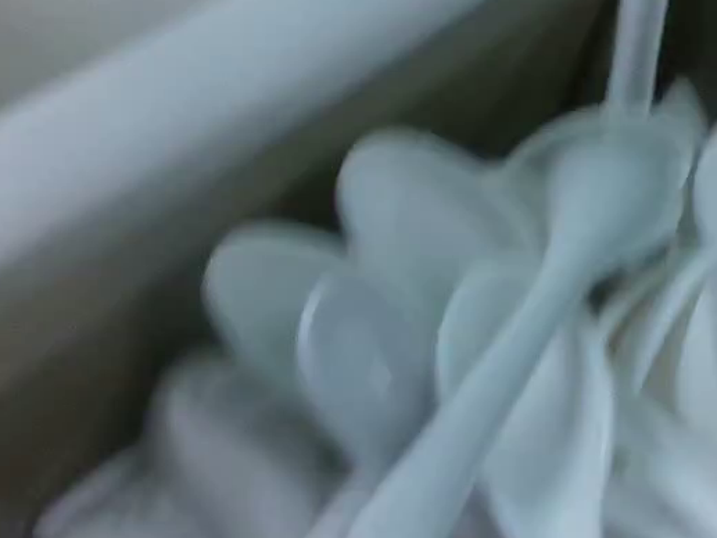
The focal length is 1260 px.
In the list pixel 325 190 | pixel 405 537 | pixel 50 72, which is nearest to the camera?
pixel 405 537

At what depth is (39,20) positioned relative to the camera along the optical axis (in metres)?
0.422

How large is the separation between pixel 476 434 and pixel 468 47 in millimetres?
115

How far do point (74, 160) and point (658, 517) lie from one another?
0.146 metres

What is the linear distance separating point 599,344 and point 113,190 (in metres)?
0.109

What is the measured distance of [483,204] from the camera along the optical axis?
0.291 m

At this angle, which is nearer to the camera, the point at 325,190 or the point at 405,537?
the point at 405,537

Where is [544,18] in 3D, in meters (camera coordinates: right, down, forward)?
(0.051, -0.068, 0.344)

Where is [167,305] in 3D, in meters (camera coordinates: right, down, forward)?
(-0.044, 0.009, 0.300)

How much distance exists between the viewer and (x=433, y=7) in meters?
0.304

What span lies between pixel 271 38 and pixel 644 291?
10.3cm

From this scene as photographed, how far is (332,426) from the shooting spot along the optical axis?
0.269 meters

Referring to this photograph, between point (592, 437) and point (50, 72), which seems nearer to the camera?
point (592, 437)

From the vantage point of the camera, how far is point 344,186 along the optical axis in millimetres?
290

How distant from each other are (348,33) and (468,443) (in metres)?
0.093

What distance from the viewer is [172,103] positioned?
26.1 cm

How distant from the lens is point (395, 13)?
289 millimetres

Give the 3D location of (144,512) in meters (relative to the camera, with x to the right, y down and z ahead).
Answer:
(-0.049, 0.056, 0.295)

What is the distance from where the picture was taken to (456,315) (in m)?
0.274

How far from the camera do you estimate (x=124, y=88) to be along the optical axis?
0.259 meters

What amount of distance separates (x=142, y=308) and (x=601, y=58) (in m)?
0.164

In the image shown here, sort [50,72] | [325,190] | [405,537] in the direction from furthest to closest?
[50,72], [325,190], [405,537]
